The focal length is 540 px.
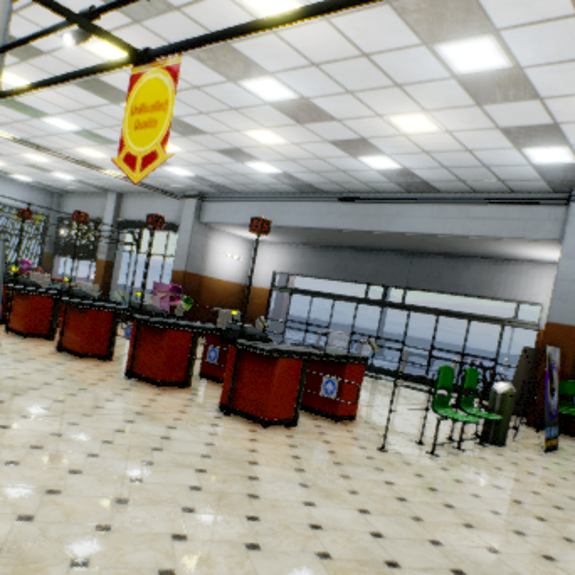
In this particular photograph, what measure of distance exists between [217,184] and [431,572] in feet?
50.5

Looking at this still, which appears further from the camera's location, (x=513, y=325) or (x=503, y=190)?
(x=513, y=325)

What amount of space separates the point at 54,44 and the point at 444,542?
9.38 meters

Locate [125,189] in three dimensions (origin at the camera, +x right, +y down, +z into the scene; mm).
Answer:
(-6169, -3649, 21628)

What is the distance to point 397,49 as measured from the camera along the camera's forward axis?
7.21m

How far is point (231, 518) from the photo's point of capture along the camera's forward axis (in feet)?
11.5

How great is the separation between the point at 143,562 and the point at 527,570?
2.53m

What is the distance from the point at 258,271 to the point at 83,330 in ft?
39.9

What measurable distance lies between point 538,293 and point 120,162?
1310 cm

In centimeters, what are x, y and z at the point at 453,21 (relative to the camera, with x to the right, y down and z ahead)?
(189, -296, 634)

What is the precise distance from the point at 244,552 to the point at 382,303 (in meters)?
14.9

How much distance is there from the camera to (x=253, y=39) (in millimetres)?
7773

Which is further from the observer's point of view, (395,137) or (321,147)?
(321,147)

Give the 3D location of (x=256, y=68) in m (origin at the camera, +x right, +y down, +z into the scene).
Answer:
(-0.44, -3.27, 8.63)

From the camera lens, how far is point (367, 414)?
883 cm

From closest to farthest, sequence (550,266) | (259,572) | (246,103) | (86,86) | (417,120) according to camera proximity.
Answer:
(259,572)
(417,120)
(246,103)
(86,86)
(550,266)

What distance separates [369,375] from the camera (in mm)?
16009

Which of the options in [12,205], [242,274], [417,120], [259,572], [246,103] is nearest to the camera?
[259,572]

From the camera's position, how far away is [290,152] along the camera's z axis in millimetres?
12539

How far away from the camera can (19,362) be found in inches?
322

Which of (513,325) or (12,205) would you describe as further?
(12,205)

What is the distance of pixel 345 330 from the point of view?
59.1 m

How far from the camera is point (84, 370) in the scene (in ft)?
27.6
